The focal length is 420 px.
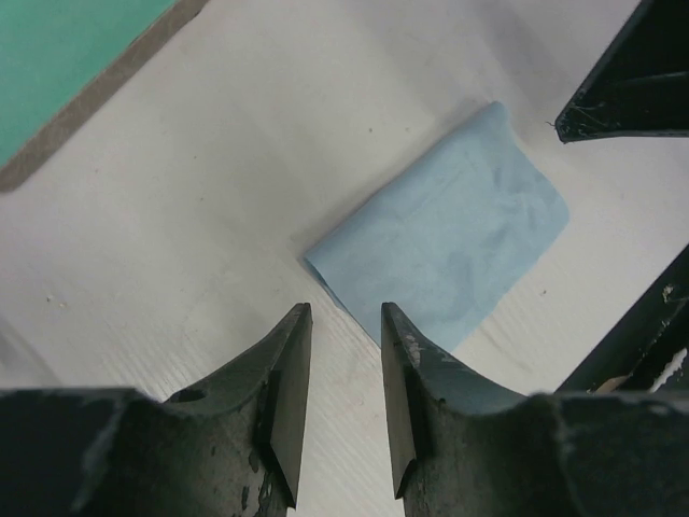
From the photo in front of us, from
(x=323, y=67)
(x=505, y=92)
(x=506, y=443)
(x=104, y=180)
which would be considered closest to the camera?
(x=506, y=443)

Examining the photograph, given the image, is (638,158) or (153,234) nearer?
(153,234)

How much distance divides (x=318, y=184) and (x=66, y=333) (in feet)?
0.418

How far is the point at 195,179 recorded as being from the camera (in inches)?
7.62

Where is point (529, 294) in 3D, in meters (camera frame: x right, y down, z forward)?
(0.098, 0.020, 0.230)

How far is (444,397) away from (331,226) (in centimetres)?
14.6

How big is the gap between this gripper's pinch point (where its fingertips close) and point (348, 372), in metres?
0.061

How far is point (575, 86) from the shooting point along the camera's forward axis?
0.257m

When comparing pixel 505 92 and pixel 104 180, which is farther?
pixel 505 92

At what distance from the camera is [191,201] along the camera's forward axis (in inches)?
7.55

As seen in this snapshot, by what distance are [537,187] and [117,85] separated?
222 mm

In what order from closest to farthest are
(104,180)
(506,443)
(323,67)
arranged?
(506,443) < (104,180) < (323,67)

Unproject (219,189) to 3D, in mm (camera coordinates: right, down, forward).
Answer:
(-62, -32, 196)

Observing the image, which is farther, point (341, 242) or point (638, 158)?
point (638, 158)

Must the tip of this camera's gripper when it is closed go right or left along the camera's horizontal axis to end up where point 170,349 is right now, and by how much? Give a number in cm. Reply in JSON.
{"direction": "left", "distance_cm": 7.6}

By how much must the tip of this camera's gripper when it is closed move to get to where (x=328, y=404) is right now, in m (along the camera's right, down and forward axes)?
(-0.008, 0.049, 0.046)

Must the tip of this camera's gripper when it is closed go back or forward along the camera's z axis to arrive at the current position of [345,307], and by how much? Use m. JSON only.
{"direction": "forward", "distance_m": 0.054}

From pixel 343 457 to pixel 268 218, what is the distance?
117 mm

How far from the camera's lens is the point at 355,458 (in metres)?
0.195

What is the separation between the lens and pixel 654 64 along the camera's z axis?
0.519 feet

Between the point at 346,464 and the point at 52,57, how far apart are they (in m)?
0.225

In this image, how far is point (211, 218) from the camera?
0.633ft

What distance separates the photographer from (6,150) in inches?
6.83

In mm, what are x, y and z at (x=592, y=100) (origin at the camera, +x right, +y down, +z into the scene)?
(106, -69, 182)

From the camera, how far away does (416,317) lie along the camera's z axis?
21.2cm

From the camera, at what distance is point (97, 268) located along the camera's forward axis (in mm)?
179

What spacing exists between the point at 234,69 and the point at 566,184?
0.195 m
